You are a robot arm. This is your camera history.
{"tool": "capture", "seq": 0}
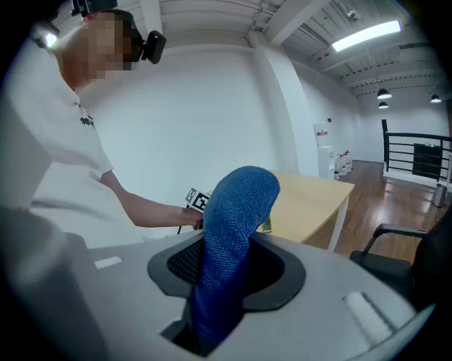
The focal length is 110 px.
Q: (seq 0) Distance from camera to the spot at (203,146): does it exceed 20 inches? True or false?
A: true
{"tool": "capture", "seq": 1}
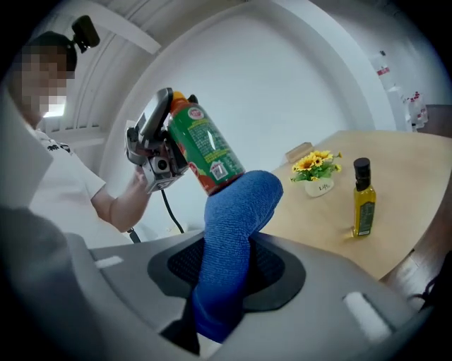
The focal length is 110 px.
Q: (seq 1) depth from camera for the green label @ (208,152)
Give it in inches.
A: 4.0 inches
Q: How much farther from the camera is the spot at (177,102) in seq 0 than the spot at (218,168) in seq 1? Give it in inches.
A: 33.4 inches
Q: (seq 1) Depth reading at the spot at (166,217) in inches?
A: 54.3 inches
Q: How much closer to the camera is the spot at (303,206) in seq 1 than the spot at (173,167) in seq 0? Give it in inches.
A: 26.5 inches
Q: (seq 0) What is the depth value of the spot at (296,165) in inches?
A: 49.6 inches
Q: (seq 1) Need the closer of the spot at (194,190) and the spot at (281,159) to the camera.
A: the spot at (281,159)
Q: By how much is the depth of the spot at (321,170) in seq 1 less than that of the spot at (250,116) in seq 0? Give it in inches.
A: 34.8 inches
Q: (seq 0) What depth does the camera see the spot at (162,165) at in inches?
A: 39.9 inches
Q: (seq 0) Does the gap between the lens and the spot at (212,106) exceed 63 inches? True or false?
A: false
